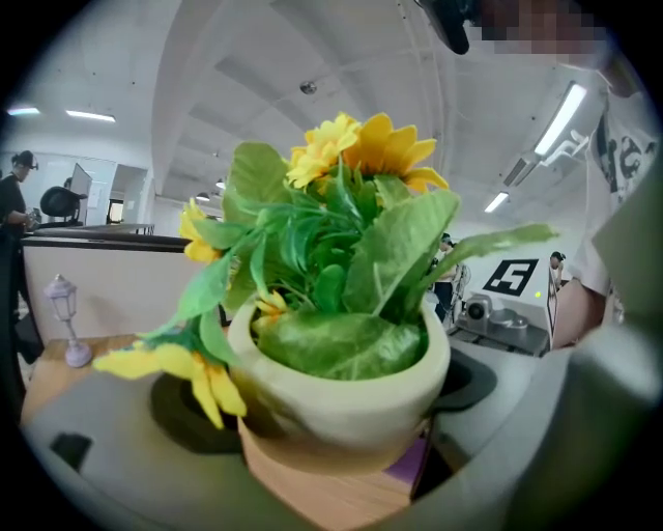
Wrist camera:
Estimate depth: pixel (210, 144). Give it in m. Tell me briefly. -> I'd estimate 2.81 meters.
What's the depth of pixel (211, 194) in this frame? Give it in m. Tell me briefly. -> Depth: 4.71 meters.
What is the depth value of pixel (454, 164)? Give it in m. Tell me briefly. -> Somewhere near 2.59 meters.
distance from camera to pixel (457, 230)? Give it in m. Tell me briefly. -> Its depth is about 4.14 meters.
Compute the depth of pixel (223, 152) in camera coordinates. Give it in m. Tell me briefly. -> Depth: 3.23 meters.
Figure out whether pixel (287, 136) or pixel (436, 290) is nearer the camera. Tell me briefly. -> I'd say pixel (436, 290).
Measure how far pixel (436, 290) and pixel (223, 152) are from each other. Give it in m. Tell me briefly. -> I get 5.73 meters.
